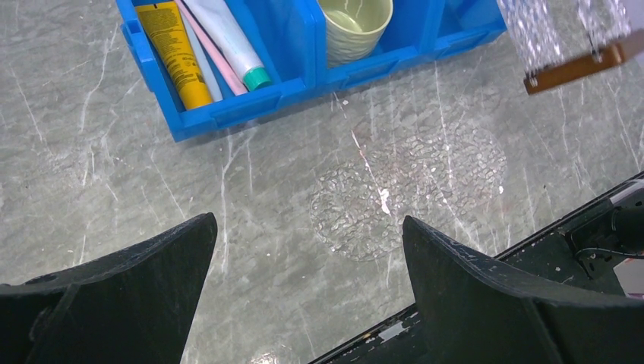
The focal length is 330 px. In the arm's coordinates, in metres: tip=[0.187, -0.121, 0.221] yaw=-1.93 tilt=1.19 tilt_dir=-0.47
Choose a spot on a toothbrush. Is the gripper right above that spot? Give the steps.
Toothbrush: at (206, 76)
Where the gripper would land: (260, 254)
Gap right in the image ≈ -0.072 m
Gap up in the image ≈ 0.190 m
Image right, in the arm's axes = (cos(yaw), sin(yaw)) = (cos(-1.93), sin(-1.93)) = (-0.352, -0.936)
Image up, in the arm's axes = (-sin(yaw), cos(yaw)) = (0.936, -0.352)
Move = gap right * image right + gap up * image up = -0.072 * (-0.352, -0.936) + 0.190 * (0.936, -0.352) = (0.203, 0.001) m
New position = tip + move = (0.187, -0.121) + (0.203, 0.001) = (0.390, -0.120) m
Length of the move = sqrt(0.203^2 + 0.001^2) = 0.203 m
Lined up (within 0.02 m)? 0.203 >= 0.02, so no
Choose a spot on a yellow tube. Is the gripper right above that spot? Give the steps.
Yellow tube: at (176, 52)
Where the gripper would land: (260, 254)
Gap right in the image ≈ -0.103 m
Gap up in the image ≈ 0.202 m
Image right, in the arm's axes = (cos(yaw), sin(yaw)) = (cos(-1.93), sin(-1.93)) = (-0.352, -0.936)
Image up, in the arm's axes = (-sin(yaw), cos(yaw)) = (0.936, -0.352)
Move = gap right * image right + gap up * image up = -0.103 * (-0.352, -0.936) + 0.202 * (0.936, -0.352) = (0.225, 0.025) m
New position = tip + move = (0.187, -0.121) + (0.225, 0.025) = (0.412, -0.096) m
Length of the move = sqrt(0.225^2 + 0.025^2) = 0.226 m
Lined up (within 0.02 m)? 0.226 >= 0.02, so no
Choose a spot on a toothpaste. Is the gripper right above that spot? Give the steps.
Toothpaste: at (228, 37)
Where the gripper would land: (260, 254)
Gap right in the image ≈ -0.053 m
Gap up in the image ≈ 0.232 m
Image right, in the arm's axes = (cos(yaw), sin(yaw)) = (cos(-1.93), sin(-1.93)) = (-0.352, -0.936)
Image up, in the arm's axes = (-sin(yaw), cos(yaw)) = (0.936, -0.352)
Move = gap right * image right + gap up * image up = -0.053 * (-0.352, -0.936) + 0.232 * (0.936, -0.352) = (0.236, -0.032) m
New position = tip + move = (0.187, -0.121) + (0.236, -0.032) = (0.423, -0.153) m
Length of the move = sqrt(0.236^2 + (-0.032)^2) = 0.238 m
Lined up (within 0.02 m)? 0.238 >= 0.02, so no
